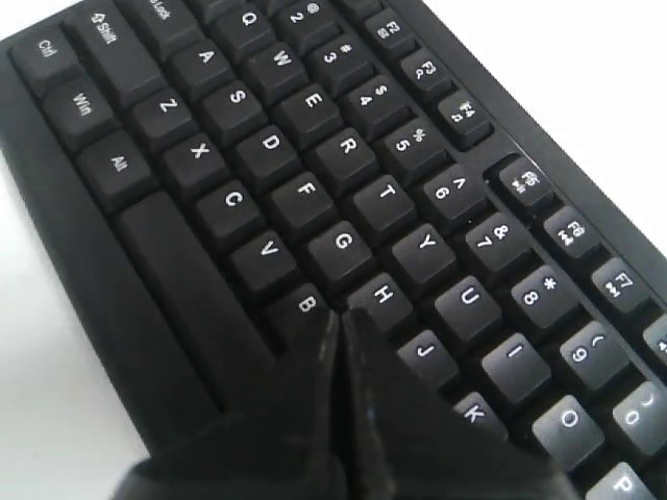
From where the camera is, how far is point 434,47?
169mm

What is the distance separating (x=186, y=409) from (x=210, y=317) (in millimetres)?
24

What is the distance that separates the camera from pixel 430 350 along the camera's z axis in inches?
5.29

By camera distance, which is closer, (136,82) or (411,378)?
(411,378)

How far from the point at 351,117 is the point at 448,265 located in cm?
5.5

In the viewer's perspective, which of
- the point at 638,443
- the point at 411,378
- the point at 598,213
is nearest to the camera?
the point at 411,378

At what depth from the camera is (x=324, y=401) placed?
0.076m

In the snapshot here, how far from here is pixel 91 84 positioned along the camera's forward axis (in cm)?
16.0

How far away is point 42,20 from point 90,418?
0.129 meters

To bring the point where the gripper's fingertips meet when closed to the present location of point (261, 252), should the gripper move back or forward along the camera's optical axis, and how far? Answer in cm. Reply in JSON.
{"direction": "forward", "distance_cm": 2.2}

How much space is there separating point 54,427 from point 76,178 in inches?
2.78

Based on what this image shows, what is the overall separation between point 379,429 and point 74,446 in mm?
113

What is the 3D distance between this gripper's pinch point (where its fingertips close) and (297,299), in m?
0.026

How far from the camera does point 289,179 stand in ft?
0.498

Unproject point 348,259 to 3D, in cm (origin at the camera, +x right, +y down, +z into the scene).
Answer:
(0.4, 0.9, 14.2)

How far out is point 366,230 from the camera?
14.6 cm

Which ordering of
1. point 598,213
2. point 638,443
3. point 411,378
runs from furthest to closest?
point 598,213
point 638,443
point 411,378

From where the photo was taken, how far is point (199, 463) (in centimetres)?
5.5

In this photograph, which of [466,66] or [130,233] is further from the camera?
[466,66]

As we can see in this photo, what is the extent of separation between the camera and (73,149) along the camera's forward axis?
0.509 ft

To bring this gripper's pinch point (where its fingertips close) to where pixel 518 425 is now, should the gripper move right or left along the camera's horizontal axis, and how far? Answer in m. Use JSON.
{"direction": "right", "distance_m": 0.045}

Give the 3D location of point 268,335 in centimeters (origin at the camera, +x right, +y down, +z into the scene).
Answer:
(-1.7, 2.8, 13.7)

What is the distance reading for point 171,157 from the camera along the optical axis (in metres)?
0.151

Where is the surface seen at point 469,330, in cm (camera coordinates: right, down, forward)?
(3.6, 2.7, 13.6)

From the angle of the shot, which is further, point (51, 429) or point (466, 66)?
point (466, 66)

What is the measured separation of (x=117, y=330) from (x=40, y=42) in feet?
0.318

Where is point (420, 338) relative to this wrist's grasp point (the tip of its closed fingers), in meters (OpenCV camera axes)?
(0.021, -0.005, 0.015)
